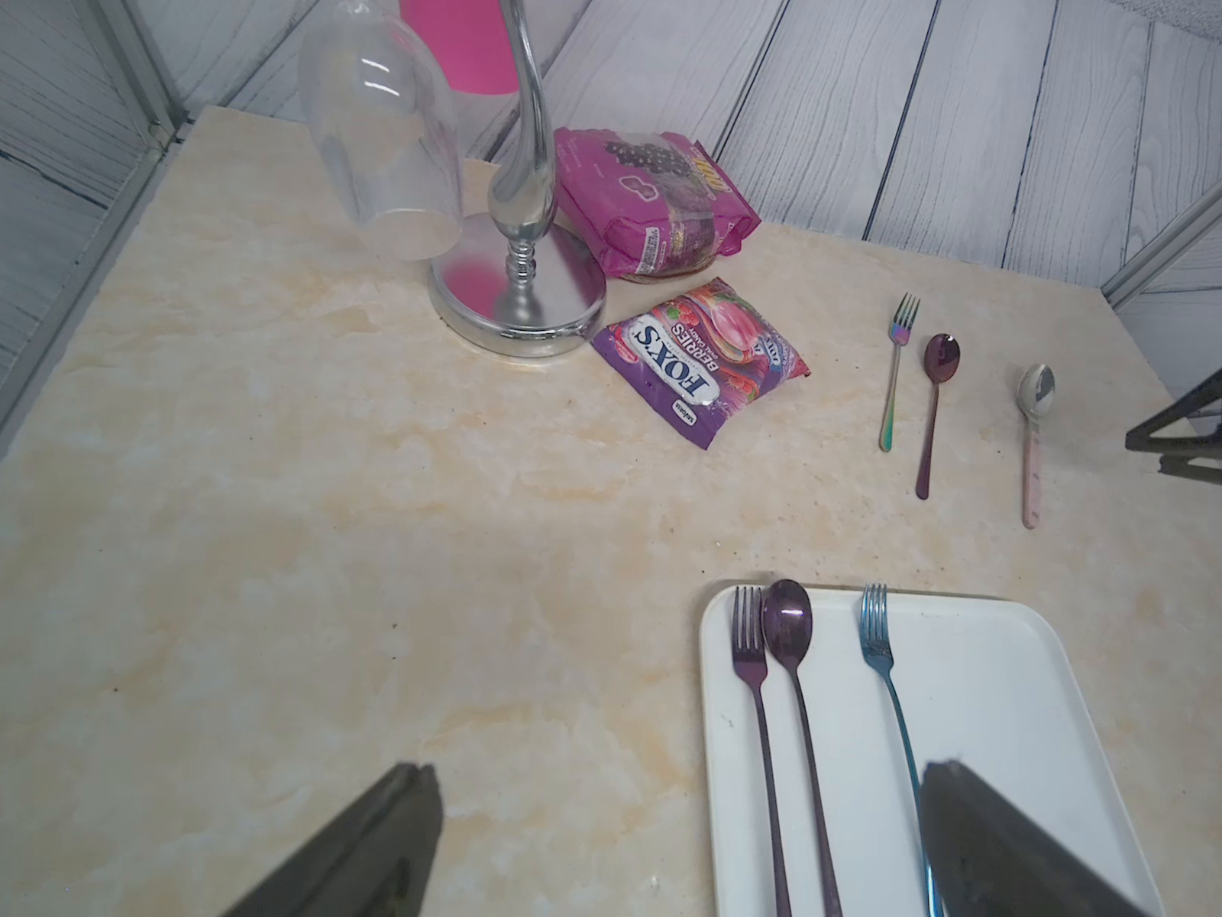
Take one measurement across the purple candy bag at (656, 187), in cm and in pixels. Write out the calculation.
Physical size ≈ 13.5 cm
Edge pixels: (653, 278), (659, 135)
Size in the image = sqrt((659 - 653)^2 + (278 - 135)^2) = 143 px
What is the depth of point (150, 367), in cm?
32.6
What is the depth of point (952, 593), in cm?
41.0
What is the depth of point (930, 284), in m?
0.617
